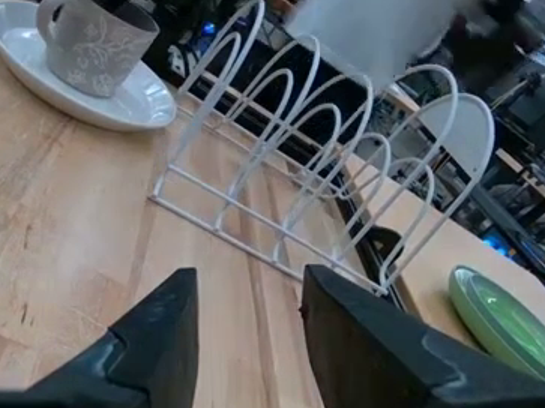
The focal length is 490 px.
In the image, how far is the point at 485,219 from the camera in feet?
11.682

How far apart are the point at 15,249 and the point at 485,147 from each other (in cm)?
50.6

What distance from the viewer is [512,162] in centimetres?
380.3

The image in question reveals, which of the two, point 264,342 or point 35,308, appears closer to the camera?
point 35,308

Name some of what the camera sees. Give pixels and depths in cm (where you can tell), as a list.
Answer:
- mug (93, 35): 46.2 cm
- rack (323, 168)

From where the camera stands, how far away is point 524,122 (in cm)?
400.1

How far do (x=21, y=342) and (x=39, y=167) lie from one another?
0.574 feet

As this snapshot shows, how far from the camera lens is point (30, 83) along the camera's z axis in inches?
17.29

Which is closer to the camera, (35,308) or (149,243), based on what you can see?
(35,308)

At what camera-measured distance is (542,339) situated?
81.5 cm

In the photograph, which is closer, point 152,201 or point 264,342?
point 264,342

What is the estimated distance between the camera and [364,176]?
3.188 ft

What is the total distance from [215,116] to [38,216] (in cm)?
44.7

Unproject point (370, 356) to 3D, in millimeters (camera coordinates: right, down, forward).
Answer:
(14, 22, 73)

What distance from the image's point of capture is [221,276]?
431 millimetres

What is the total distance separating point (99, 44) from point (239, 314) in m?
0.300

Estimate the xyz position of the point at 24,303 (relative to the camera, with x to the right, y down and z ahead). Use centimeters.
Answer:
(-14.8, 6.0, 27.0)

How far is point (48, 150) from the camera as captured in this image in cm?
40.0
